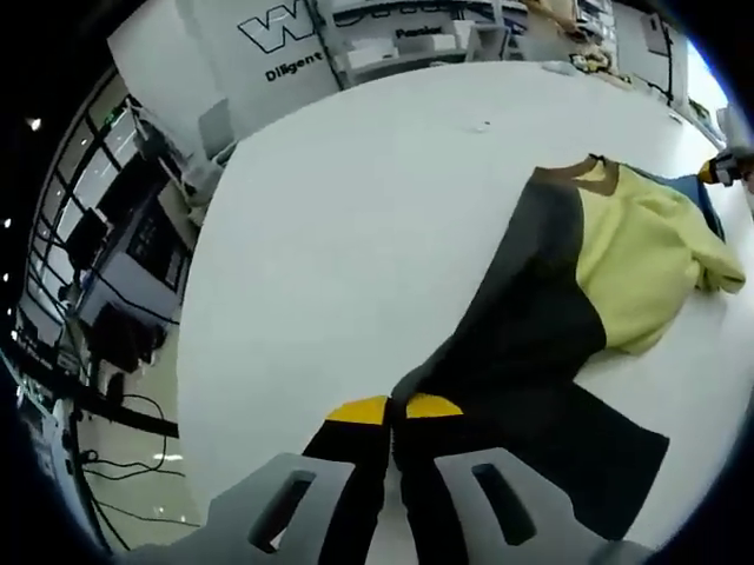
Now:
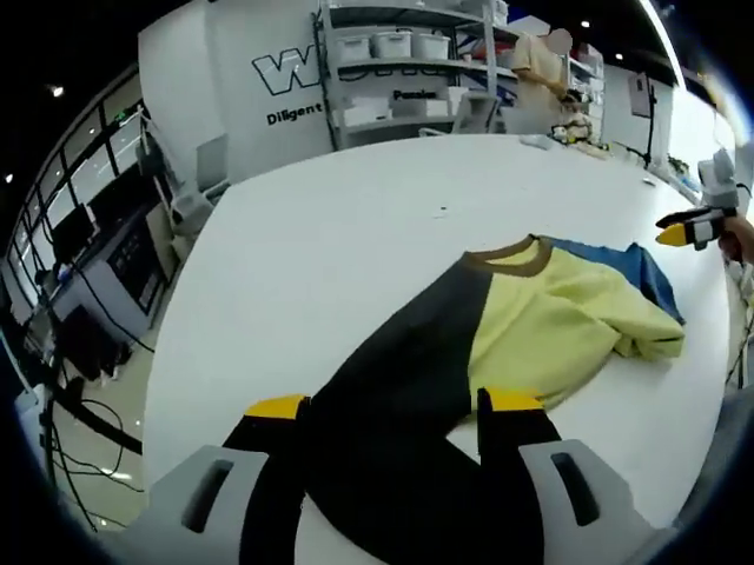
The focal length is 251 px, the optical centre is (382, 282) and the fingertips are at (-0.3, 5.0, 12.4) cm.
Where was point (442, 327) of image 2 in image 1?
[553, 248]
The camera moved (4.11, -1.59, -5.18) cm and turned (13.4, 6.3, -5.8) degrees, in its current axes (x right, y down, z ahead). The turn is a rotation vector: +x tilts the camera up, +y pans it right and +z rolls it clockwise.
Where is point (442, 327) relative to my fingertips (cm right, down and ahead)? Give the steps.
In image 1: (553, 248)
Lens distortion: too large to triangulate
Estimated depth ≈ 21.6 cm
Right of the camera ≈ 5.3 cm
Down from the camera ≈ 4.0 cm
Offset = (right, down, depth) − fingertips = (5.3, 4.0, 21.6) − (-0.3, 5.0, 12.4) = (5.6, -1.0, 9.2) cm
Between the fingers? no
